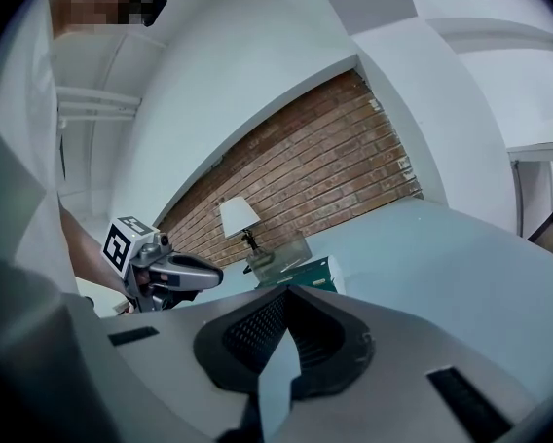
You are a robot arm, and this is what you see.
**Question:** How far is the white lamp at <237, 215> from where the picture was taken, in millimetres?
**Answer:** 752

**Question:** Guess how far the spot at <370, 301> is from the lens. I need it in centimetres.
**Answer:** 19.7

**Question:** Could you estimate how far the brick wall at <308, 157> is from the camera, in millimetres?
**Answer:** 689

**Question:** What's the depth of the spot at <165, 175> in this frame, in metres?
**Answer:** 1.030

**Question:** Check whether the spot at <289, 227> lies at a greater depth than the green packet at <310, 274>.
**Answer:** yes

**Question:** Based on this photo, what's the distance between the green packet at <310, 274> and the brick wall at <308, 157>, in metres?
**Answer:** 0.628

